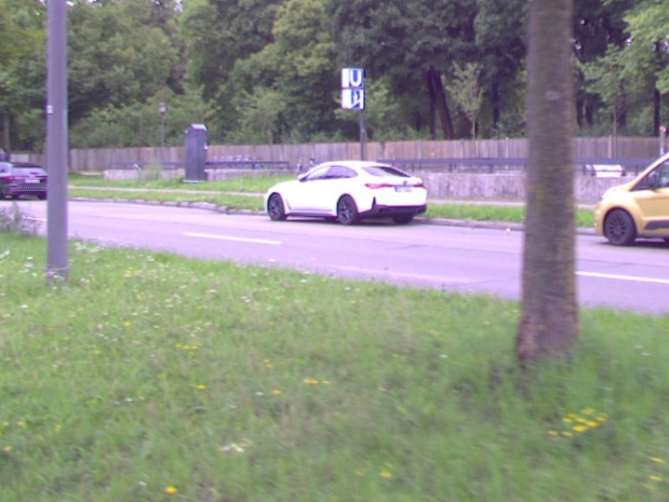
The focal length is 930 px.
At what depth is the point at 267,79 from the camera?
65994 mm

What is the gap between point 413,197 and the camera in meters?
21.6

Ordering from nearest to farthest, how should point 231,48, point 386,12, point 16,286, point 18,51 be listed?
point 16,286, point 18,51, point 386,12, point 231,48

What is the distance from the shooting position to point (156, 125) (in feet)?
245

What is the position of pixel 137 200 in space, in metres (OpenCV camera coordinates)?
(-6.70, -1.80, 34.78)

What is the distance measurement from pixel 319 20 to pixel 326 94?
15.2 ft

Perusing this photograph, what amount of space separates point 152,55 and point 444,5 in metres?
16.6

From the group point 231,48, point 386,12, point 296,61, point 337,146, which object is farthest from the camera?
point 231,48

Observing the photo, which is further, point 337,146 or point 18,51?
point 337,146

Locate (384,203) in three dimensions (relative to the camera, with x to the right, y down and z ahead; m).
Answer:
(1.14, -1.01, 21.08)

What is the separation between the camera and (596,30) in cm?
4713

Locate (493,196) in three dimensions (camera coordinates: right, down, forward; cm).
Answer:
(436, -138, 2530)

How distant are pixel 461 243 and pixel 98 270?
8.05 meters

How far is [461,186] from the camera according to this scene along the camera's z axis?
86.3ft

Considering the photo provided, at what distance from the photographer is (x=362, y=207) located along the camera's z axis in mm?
21273

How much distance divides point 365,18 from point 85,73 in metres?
14.8

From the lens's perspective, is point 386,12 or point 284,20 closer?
point 386,12

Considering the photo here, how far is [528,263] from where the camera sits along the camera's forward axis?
12.9 meters

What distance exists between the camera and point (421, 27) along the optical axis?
5120 cm

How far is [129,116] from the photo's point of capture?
66422 mm

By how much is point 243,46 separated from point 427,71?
21041mm

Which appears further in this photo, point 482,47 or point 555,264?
point 482,47

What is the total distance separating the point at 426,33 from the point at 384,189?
1258 inches
